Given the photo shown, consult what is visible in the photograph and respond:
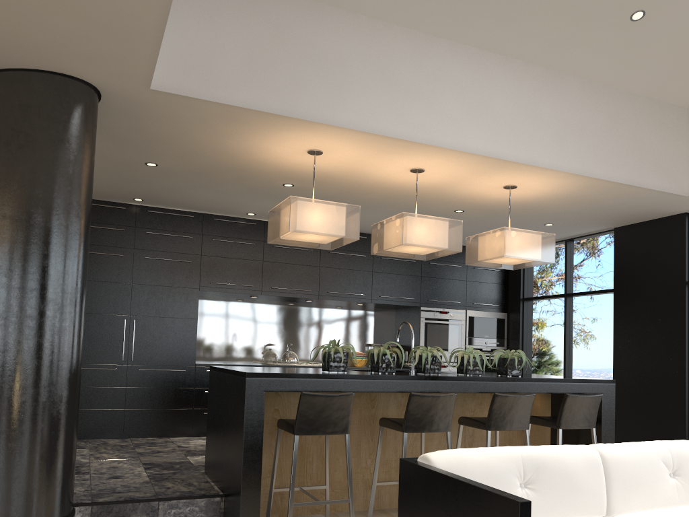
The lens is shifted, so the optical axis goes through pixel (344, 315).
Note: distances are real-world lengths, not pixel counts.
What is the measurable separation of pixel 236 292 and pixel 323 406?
3.36 meters

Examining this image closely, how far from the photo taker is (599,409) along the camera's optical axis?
487 centimetres

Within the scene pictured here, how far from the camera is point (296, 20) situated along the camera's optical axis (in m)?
3.93

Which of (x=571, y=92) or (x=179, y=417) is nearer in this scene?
(x=571, y=92)

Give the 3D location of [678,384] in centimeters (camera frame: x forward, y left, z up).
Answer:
(592, -333, -69)

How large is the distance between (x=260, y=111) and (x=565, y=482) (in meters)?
2.81

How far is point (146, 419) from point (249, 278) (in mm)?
1920

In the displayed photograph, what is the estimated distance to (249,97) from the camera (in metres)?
3.78

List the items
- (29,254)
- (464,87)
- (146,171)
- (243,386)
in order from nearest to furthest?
(29,254), (243,386), (464,87), (146,171)

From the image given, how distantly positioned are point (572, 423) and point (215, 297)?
4510mm

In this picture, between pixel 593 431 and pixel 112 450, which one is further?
pixel 112 450

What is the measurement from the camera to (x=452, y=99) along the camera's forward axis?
440 centimetres

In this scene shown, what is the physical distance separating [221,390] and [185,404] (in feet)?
7.94

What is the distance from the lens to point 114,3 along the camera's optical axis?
2664mm

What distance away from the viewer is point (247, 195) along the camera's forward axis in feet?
19.4

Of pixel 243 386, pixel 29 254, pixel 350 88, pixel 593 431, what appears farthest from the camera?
pixel 593 431

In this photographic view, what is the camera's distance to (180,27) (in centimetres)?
362

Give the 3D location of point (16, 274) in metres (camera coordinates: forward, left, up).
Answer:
(3.27, 1.81, 0.23)

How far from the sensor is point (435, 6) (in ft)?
13.5

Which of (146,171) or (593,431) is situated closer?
(593,431)

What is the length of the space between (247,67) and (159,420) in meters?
4.03

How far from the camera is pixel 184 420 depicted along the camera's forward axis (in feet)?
21.4

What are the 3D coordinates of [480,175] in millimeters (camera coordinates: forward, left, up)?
(4985, -1138, 1175)
